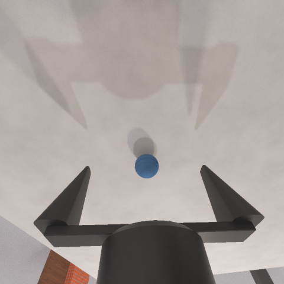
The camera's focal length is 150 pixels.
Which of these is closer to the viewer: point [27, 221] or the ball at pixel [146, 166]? Between point [27, 221] and the ball at pixel [146, 166], the lens is nearest to the ball at pixel [146, 166].
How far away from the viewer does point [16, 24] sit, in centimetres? The camera sees point [16, 24] at a depth of 10.9 centimetres.
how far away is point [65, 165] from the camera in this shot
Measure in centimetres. The camera sees point [65, 165] at a depth of 18.7 centimetres.
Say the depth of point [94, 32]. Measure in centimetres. Point [94, 32] is at a depth of 11.3 centimetres.
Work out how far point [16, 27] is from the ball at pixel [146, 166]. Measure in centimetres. Going straight from point [16, 27] to the ball at pixel [146, 166] covers 15.1 centimetres.
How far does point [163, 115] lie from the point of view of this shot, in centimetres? Point [163, 115] lies at roughly 15.3 centimetres from the camera.
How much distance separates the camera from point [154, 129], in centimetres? Point [154, 129] sits 16.2 centimetres from the camera.
